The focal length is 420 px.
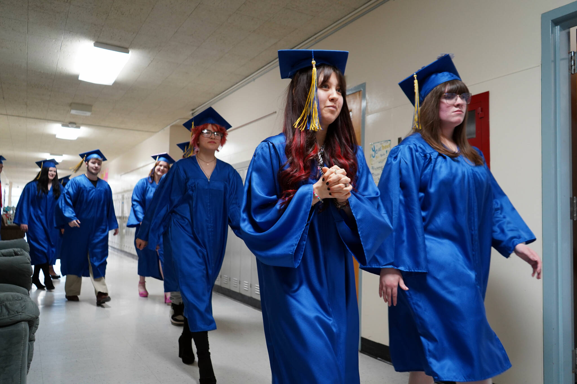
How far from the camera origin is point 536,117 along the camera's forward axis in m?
2.31

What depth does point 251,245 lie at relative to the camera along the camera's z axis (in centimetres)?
139

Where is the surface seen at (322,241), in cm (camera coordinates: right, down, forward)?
(11, 17, 142)

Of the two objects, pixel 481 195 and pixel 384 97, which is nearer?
pixel 481 195

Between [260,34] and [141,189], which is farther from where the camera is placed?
[141,189]

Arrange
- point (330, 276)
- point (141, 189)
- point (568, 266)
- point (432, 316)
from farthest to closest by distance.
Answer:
point (141, 189), point (568, 266), point (432, 316), point (330, 276)

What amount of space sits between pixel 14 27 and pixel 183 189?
3.00 meters

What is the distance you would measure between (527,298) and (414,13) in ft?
6.84

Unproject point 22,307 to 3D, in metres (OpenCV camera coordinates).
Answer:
(-0.96, 0.42, 1.53)

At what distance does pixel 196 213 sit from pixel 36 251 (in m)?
4.39

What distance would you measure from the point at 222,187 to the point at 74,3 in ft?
7.69

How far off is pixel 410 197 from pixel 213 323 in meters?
1.49

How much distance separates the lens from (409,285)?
178cm

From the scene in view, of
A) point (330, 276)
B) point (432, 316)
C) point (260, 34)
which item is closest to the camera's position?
point (330, 276)

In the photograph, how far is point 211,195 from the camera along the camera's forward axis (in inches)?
112

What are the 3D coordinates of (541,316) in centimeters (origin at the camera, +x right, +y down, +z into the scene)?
(133, 66, 223)

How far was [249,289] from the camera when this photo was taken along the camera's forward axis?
5.15m

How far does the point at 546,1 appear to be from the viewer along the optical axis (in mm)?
2291

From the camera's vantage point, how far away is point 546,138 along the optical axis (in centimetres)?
225

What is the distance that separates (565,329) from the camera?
7.23 feet

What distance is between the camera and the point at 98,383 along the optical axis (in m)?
2.51

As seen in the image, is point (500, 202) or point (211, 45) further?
point (211, 45)

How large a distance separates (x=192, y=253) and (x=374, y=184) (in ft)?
5.02
